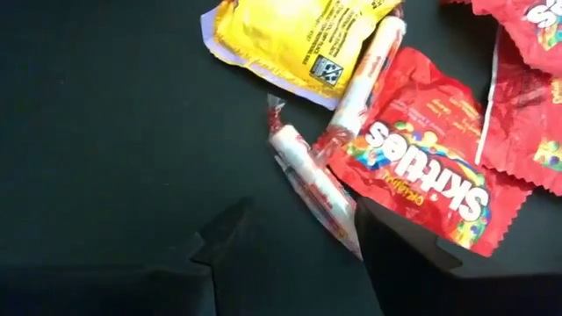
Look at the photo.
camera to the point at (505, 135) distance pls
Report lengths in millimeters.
118 millimeters

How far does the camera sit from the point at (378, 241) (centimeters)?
8.4 centimeters

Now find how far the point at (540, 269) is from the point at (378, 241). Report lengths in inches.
3.3 inches

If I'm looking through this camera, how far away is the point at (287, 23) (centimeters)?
12.1 centimeters

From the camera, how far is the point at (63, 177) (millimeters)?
120 millimeters

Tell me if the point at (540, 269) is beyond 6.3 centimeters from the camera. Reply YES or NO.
YES

